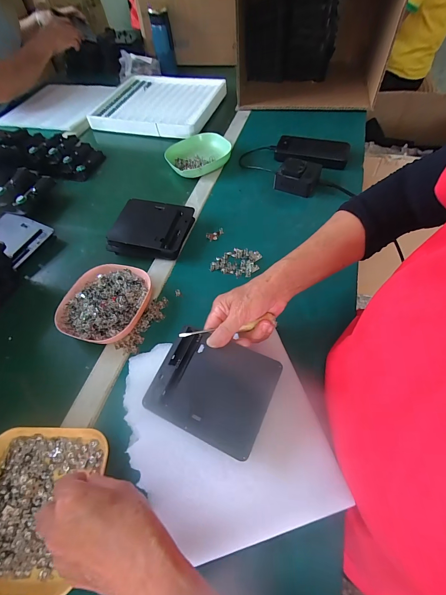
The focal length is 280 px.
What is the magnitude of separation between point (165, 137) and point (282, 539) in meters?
0.834

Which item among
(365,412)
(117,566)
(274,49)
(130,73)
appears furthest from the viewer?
(130,73)

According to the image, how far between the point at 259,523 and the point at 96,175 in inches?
28.37

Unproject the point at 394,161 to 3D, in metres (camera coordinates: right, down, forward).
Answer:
(0.497, -0.394, 0.834)

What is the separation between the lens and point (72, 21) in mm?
877

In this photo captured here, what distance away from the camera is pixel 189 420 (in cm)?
30.7

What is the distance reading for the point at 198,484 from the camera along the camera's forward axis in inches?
11.56

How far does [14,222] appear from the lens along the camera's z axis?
54.8cm

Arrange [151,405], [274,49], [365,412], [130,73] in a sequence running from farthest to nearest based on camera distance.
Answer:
[130,73] → [274,49] → [151,405] → [365,412]

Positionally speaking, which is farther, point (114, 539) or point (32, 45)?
point (32, 45)

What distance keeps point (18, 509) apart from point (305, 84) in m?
1.112

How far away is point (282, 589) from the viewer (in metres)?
0.236

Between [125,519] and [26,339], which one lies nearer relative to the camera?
[125,519]

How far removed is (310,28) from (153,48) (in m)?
0.507

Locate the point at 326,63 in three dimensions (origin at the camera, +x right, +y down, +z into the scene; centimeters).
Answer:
(30.2, -68.8, 84.8)

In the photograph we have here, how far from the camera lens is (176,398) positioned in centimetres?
32.0

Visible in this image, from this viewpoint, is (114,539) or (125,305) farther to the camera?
(125,305)

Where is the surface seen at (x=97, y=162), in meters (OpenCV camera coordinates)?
(-0.308, -0.327, 0.683)

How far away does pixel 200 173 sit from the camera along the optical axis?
0.613 m

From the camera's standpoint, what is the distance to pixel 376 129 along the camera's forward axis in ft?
3.855

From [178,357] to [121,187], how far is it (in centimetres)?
47.3

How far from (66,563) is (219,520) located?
0.137 metres

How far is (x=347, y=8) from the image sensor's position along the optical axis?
0.785 meters
